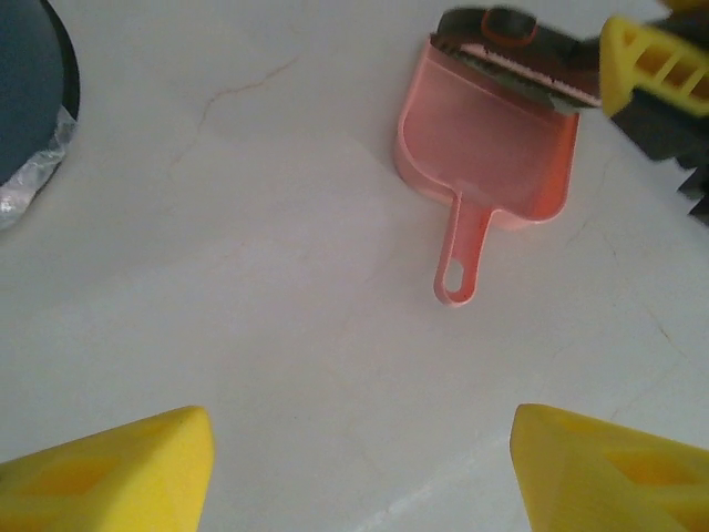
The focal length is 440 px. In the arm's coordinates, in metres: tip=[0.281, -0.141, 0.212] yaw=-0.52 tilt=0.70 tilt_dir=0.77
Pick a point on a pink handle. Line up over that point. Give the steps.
Pink handle: at (469, 222)
Where the gripper would land: (293, 385)
Offset right in the image ≈ 0.118 m
Offset up in the image ≈ 0.109 m
Image right, in the arm's axes = (cos(yaw), sin(yaw)) = (cos(-0.52), sin(-0.52)) = (0.868, -0.497)
Image up, in the arm's axes = (-sin(yaw), cos(yaw)) = (0.497, 0.868)
Move = offset right × image right + offset up × image up = 0.118 × (0.868, -0.497) + 0.109 × (0.497, 0.868) = (0.157, 0.036) m
Target = tip + move = (0.281, -0.141) + (0.157, 0.036) = (0.438, -0.105) m
Length of the move = √(0.157² + 0.036²) = 0.161 m
Lined up already (within 0.02 m)? 0.161 ≥ 0.02, so no
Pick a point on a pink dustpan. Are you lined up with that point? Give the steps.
Pink dustpan: at (481, 149)
Where the gripper would land: (293, 385)
Offset right in the image ≈ 0.142 m
Offset up in the image ≈ 0.176 m
Image right, in the arm's axes = (cos(yaw), sin(yaw)) = (cos(-0.52), sin(-0.52)) = (0.868, -0.497)
Image up, in the arm's axes = (-sin(yaw), cos(yaw)) = (0.497, 0.868)
Move = offset right × image right + offset up × image up = 0.142 × (0.868, -0.497) + 0.176 × (0.497, 0.868) = (0.211, 0.082) m
Target = tip + move = (0.281, -0.141) + (0.211, 0.082) = (0.492, -0.059) m
Length of the move = √(0.211² + 0.082²) = 0.226 m
Lined up (within 0.02 m)? 0.226 ≥ 0.02, so no
